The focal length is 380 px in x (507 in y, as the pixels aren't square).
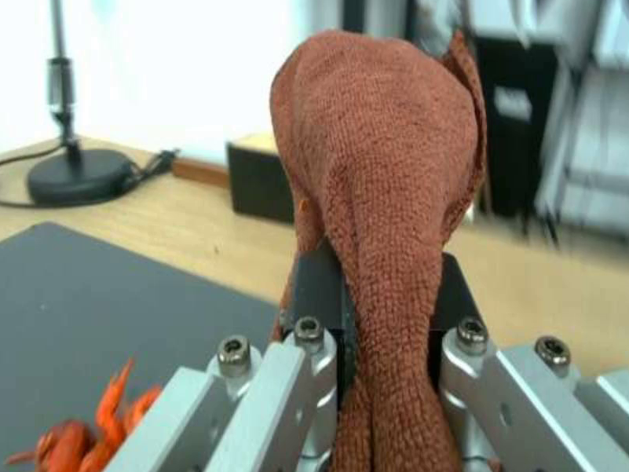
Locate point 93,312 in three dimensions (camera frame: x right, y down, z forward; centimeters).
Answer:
(-22.2, 5.9, 39.8)

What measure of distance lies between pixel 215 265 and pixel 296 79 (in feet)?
1.148

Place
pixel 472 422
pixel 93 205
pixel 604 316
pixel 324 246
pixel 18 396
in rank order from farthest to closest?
pixel 93 205 > pixel 604 316 > pixel 18 396 > pixel 324 246 > pixel 472 422

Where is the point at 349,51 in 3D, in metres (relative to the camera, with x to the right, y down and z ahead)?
(0.014, -0.051, 0.141)

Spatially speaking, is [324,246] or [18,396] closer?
[324,246]

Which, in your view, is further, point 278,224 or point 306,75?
point 278,224

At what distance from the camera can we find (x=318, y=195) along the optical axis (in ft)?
0.431

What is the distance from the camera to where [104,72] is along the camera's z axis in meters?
0.785

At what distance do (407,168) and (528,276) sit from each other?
1.544ft

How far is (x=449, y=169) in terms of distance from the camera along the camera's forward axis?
0.393 feet

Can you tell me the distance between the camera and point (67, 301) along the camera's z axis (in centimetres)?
40.9

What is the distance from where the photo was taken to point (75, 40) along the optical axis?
790mm

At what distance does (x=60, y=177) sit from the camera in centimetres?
59.4

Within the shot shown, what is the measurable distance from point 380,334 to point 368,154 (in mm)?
41

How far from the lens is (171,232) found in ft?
1.750

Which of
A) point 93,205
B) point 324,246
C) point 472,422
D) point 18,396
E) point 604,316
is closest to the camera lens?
point 472,422

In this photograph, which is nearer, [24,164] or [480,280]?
[480,280]

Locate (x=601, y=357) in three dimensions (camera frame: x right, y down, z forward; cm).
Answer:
(30.0, 9.5, 37.7)

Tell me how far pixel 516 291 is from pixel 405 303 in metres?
0.439

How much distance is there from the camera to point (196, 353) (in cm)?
35.9

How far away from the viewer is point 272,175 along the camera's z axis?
545 mm

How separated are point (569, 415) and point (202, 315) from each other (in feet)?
1.240

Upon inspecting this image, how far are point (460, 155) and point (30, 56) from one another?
103.2cm
